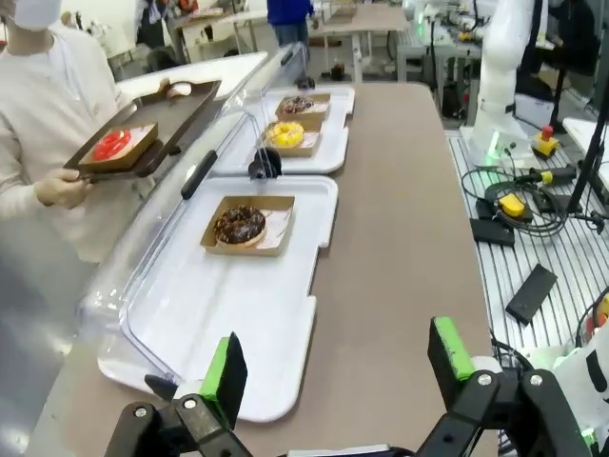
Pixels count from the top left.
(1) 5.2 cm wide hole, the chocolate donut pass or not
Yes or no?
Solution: no
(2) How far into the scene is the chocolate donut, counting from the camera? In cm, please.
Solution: 58.3 cm
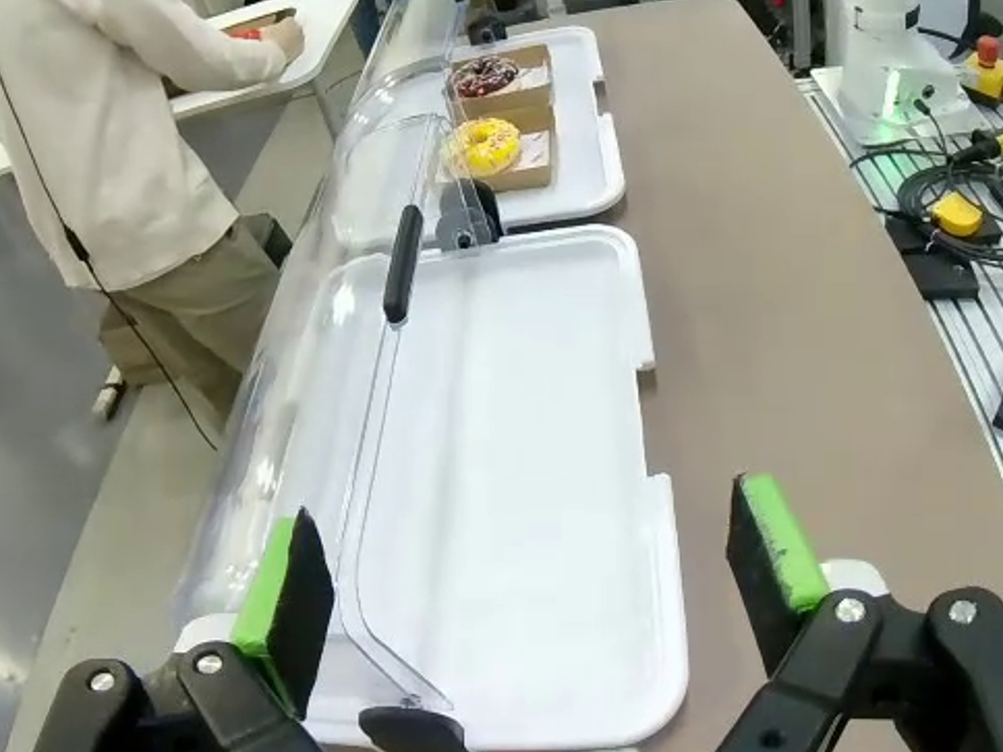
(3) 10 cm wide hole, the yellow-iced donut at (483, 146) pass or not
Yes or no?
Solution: yes
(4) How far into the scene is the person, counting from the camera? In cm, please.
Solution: 88.7 cm
